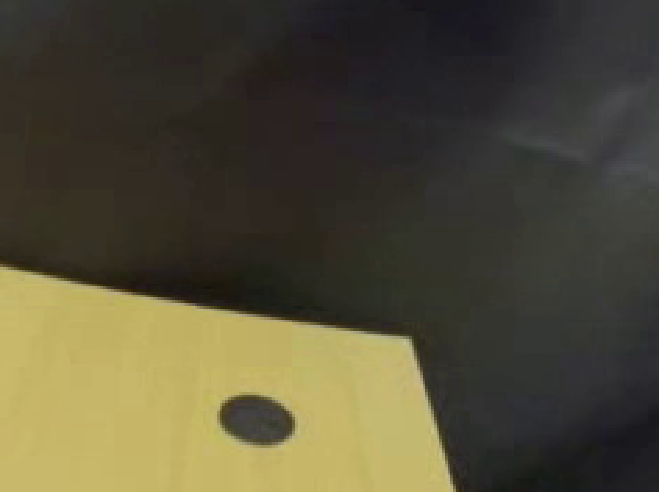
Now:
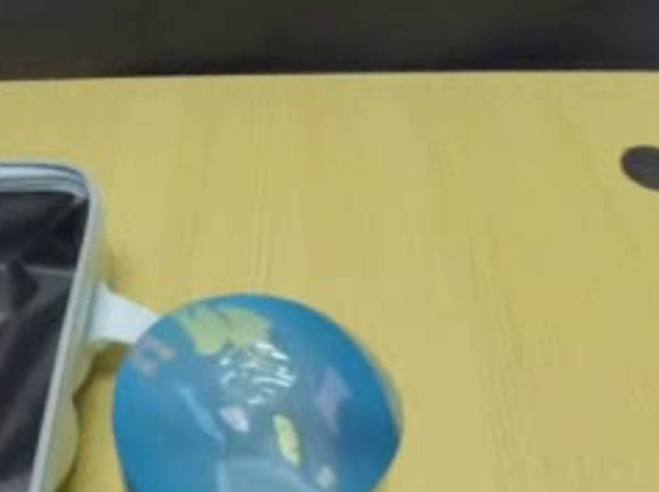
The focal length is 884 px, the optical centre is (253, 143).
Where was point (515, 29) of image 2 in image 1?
[178, 253]
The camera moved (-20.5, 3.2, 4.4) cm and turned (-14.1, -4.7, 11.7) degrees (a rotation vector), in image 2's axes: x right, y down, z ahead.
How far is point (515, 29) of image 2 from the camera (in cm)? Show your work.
Match in image 1: (178, 253)
Lens distortion: too large to triangulate
Estimated depth ≈ 67.3 cm
